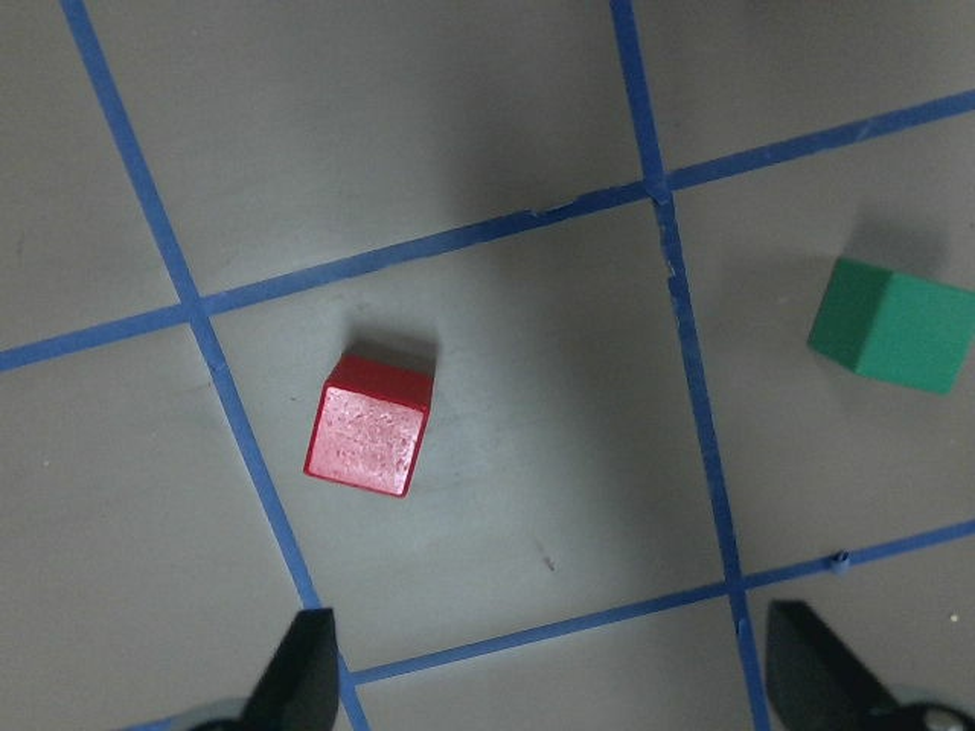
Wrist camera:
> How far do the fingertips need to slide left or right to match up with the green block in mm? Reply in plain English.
171 mm to the right to line up with the green block.
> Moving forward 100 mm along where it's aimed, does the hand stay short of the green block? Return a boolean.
true
